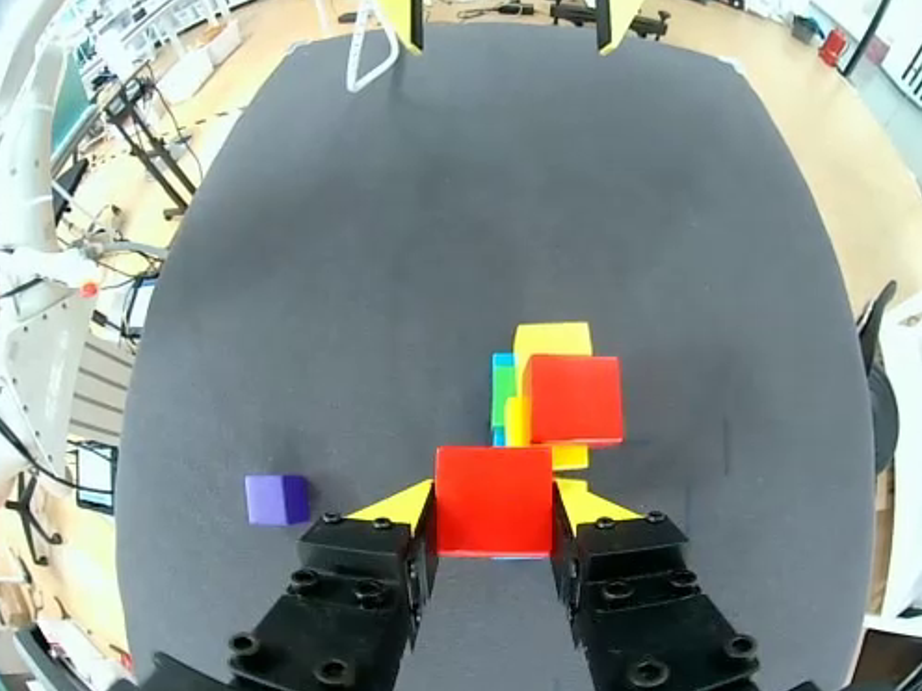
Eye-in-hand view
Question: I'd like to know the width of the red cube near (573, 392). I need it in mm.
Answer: Approximately 31 mm

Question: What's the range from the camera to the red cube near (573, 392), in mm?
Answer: Approximately 125 mm

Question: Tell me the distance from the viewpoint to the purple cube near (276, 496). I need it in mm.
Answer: Approximately 186 mm

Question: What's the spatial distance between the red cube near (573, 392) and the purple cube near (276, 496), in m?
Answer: Approximately 0.181 m

